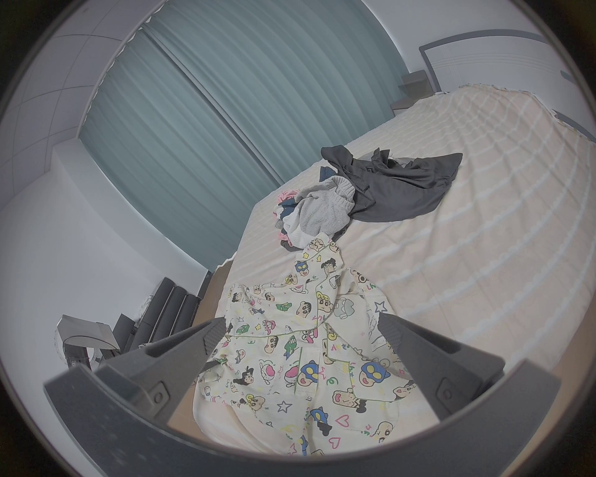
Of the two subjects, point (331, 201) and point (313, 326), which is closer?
point (313, 326)

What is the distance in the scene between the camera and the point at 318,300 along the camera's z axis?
336 millimetres

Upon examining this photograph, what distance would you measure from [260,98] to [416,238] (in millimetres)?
1505

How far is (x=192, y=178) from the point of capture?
4.640 ft

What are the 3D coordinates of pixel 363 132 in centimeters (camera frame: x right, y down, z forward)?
(61.7, -99.0, 127.7)

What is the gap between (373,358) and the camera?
0.203 meters

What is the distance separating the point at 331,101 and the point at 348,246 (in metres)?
1.388

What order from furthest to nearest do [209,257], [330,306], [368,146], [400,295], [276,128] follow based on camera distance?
[209,257], [276,128], [368,146], [330,306], [400,295]

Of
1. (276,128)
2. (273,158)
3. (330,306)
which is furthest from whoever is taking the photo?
(273,158)

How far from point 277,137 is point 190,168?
91.9 centimetres

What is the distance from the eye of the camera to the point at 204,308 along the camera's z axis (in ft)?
5.394

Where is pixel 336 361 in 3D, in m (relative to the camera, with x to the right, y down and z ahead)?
(0.069, 0.213, 0.235)

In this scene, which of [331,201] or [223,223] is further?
[223,223]

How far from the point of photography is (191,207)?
1.598 m

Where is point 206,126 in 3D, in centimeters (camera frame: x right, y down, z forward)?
(-81.9, -100.3, 114.1)

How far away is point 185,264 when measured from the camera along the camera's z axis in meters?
1.871

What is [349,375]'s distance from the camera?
0.211 m

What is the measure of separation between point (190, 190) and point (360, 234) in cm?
176.1

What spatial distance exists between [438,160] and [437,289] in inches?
15.18

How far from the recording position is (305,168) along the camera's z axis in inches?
57.44

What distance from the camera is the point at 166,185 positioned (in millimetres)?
1400

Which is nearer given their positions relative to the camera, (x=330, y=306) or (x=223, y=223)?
(x=330, y=306)

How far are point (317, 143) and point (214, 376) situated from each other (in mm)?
1664
